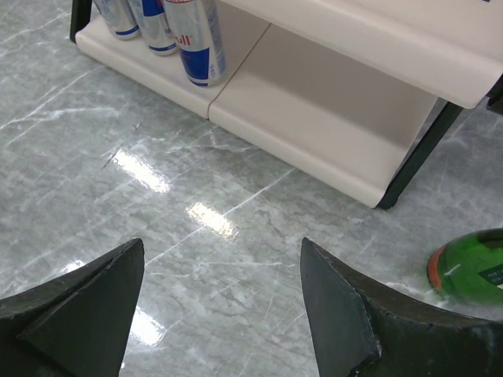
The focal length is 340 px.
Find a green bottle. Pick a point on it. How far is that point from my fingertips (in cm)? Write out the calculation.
Where the fingertips would meet: at (219, 248), depth: about 14.9 cm
Green bottle: at (465, 269), depth: about 29.6 cm
Ahead = object depth - fingertip depth = 29.6 - 14.9 = 14.7 cm
Right of the fingertips: about 21.0 cm
Down from the fingertips: about 3.7 cm
Total distance = sqrt(ahead^2 + right^2 + down^2) = sqrt(14.7^2 + 21.0^2 + 3.7^2) = 25.9 cm
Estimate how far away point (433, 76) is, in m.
0.19
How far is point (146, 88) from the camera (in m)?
0.47
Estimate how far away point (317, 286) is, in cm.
11.6
